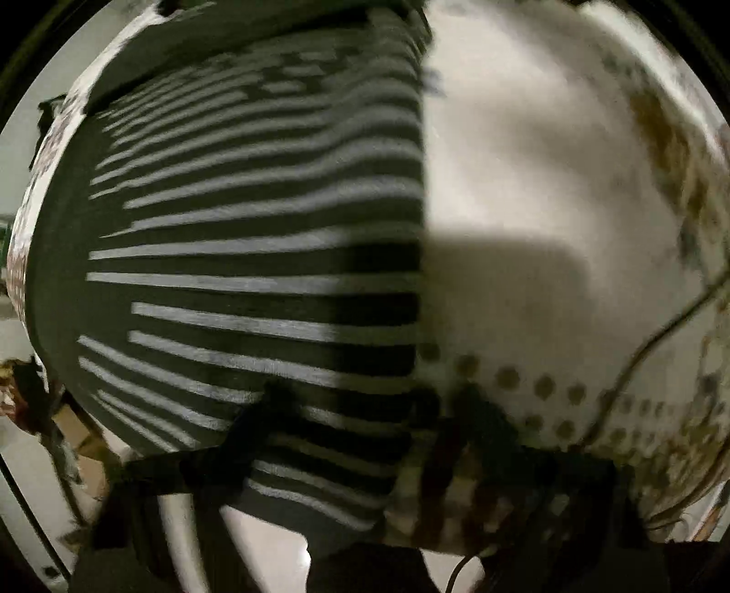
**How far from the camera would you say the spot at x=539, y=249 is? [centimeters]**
About 8.6cm.

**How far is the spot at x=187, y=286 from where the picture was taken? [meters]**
About 0.105m.

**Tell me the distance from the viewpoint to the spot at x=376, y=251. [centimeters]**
About 9.5cm.

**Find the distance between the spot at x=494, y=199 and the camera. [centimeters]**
About 8.8cm.

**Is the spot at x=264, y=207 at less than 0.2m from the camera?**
Yep.

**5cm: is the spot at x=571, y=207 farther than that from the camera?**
Yep.

